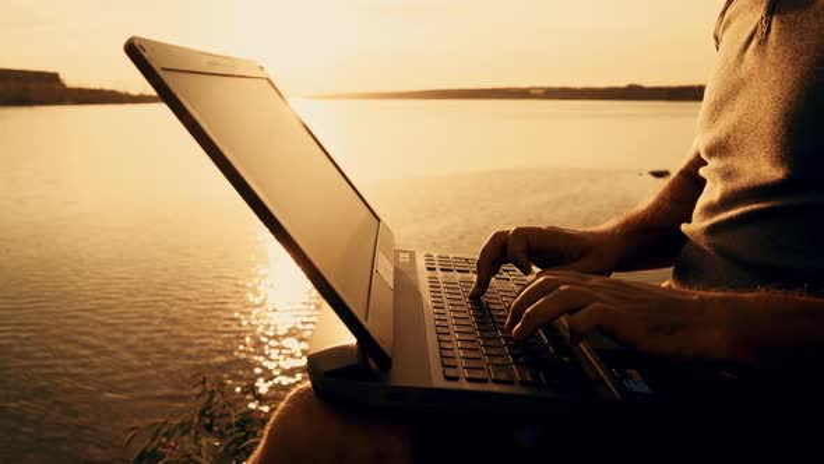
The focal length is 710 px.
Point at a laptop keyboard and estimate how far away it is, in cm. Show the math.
Position in the image: (486, 329)
Endpoints: (423, 260), (556, 383)
Size in pixels = √((556 - 423)² + (383 - 260)²) = 181 px
Actual size ≈ 15.8 cm
Distance from the camera = focal length × actual size / size in pixels = 710 × 15.8 / 181 = 62.0 cm
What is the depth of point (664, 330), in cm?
56.4
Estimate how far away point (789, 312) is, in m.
0.56
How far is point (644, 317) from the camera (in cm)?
56.6
